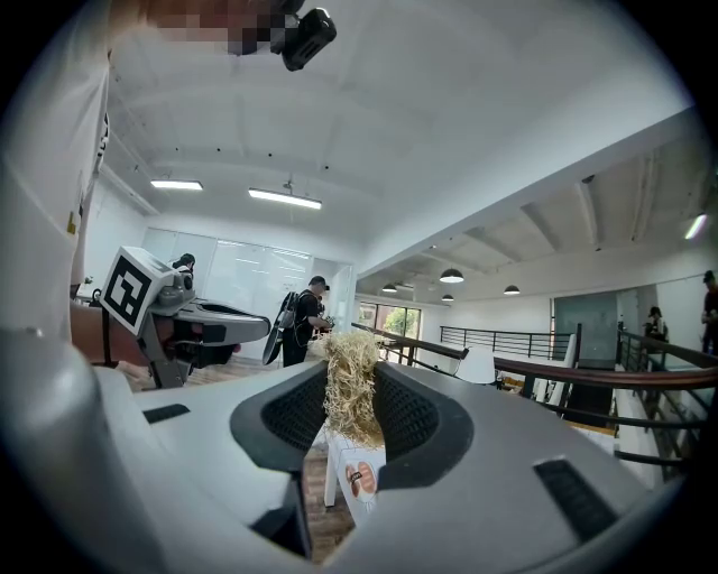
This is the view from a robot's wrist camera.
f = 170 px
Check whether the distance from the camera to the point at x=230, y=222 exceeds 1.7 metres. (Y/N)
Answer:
Y
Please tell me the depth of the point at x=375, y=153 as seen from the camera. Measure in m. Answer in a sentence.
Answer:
From the look of it, the point at x=375, y=153 is 2.37 metres from the camera.
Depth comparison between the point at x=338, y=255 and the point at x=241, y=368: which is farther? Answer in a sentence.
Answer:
As for the point at x=338, y=255 and the point at x=241, y=368, the farther away is the point at x=338, y=255.
